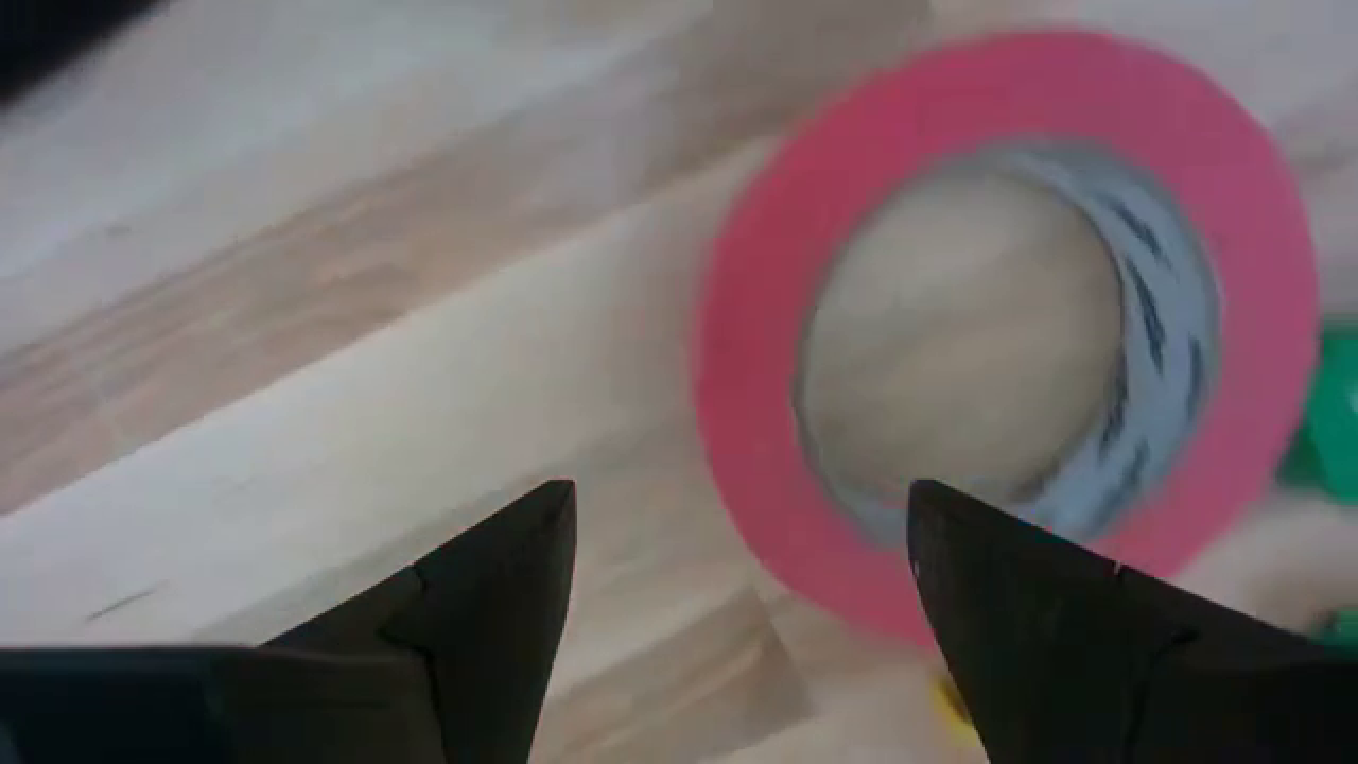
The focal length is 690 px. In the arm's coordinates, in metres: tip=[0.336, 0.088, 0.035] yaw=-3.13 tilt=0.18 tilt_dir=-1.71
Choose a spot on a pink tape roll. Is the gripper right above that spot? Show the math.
Pink tape roll: pixel (1083, 88)
Spot straight below the gripper: (733, 468)
Gap right in the picture ≈ 0.061 m
Gap up in the picture ≈ 0.069 m
Picture right, in the arm's axes = (cos(yaw), sin(yaw)) = (cos(-3.13), sin(-3.13)) = (-1.000, -0.012)
Picture up, in the arm's axes = (-sin(yaw), cos(yaw)) = (0.012, -1.000)
Move = gap right * picture right + gap up * picture up = 0.061 * (-1.000, -0.012) + 0.069 * (0.012, -1.000) = (-0.060, -0.070) m
New position = tip + move = (0.336, 0.088) + (-0.060, -0.070) = (0.276, 0.018) m
Distance to move = sqrt((-0.060)^2 + (-0.070)^2) = 0.092 m
Lined up (within 0.02 m)? 0.092 >= 0.02, so no
